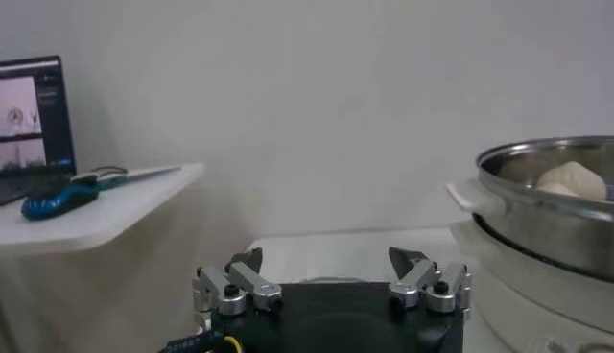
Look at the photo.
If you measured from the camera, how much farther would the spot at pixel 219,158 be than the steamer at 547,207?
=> 43.7 cm
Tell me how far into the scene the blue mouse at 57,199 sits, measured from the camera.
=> 41.7 cm
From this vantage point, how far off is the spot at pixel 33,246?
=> 34.3 cm
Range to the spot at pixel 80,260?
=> 86.0 cm
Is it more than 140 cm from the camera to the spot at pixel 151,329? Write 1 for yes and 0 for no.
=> 0
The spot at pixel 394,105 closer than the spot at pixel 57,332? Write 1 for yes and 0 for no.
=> 1
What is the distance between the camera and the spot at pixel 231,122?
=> 70.3 cm
